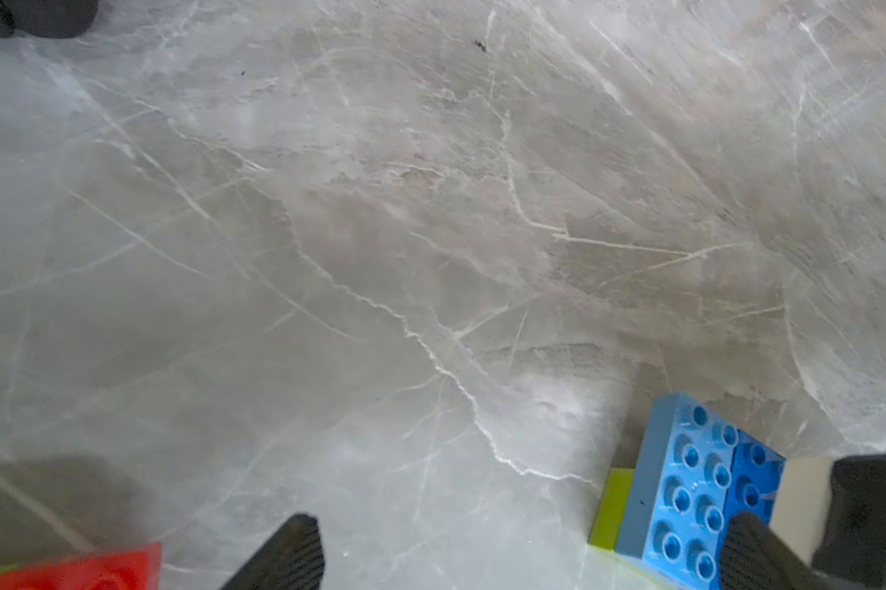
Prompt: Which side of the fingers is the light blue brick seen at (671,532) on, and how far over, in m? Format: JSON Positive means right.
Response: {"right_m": 0.056}

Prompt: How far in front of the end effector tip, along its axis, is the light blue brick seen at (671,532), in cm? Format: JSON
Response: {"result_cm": 6.7}

